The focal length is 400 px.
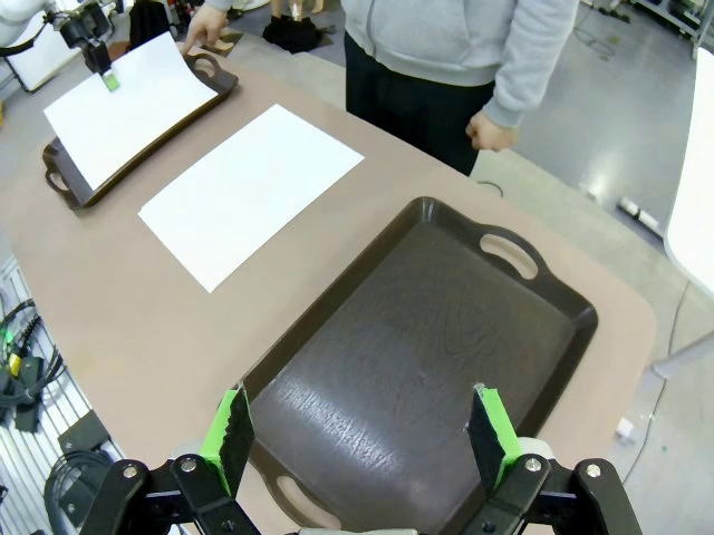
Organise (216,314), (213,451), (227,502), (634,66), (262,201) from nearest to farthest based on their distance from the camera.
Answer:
(227,502), (213,451), (216,314), (262,201), (634,66)

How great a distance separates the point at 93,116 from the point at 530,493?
2.706ft

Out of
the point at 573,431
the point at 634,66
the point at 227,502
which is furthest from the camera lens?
the point at 634,66

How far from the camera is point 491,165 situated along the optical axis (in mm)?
1770

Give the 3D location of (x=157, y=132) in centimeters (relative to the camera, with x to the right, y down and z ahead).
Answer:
(-38.2, -27.7, 66.2)

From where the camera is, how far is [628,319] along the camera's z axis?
0.464m

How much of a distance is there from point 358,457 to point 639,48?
3801mm

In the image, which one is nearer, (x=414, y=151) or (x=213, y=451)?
(x=213, y=451)

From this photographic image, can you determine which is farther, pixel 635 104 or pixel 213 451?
pixel 635 104

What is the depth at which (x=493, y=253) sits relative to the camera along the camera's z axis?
0.504m

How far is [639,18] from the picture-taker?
2.748 m

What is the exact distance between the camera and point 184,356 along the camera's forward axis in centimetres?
46.5

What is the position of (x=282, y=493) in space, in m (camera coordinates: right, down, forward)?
(-0.080, 0.222, 0.372)

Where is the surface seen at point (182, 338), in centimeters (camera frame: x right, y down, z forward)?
(-22.6, 7.6, 47.6)

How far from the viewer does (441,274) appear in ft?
1.629

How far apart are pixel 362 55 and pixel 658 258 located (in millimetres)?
1668

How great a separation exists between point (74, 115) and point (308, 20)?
2.224 m

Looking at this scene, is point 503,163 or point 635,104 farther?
point 635,104

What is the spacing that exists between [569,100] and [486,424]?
2.506m

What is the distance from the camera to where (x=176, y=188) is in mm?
588

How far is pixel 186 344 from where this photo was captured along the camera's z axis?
1.547 ft

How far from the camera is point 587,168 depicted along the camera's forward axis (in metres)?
1.767

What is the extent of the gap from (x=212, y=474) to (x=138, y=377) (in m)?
0.447
